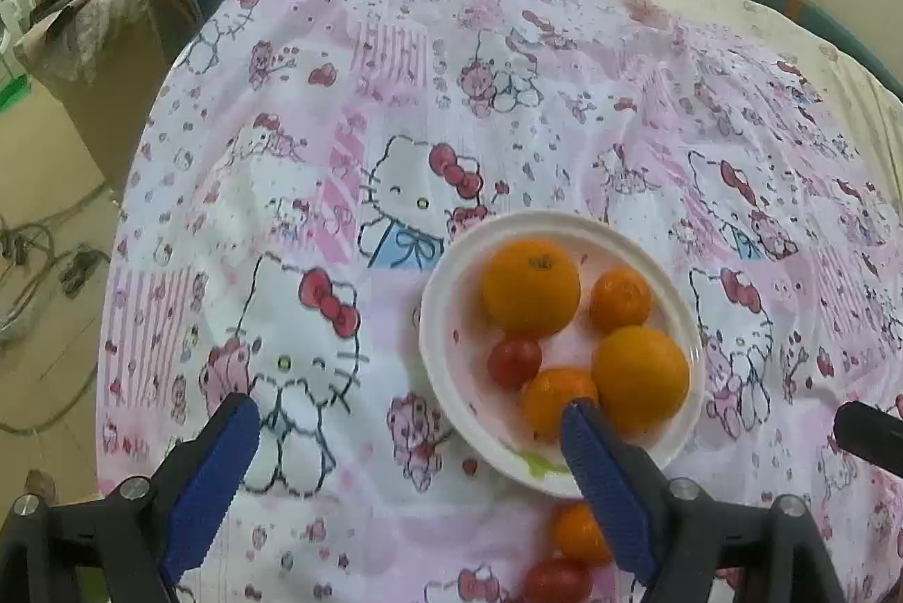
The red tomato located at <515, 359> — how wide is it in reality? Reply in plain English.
It measures about 33 millimeters.
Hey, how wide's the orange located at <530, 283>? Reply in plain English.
Around 60 millimeters across.
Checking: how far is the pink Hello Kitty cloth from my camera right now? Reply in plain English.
Its depth is about 372 millimeters.
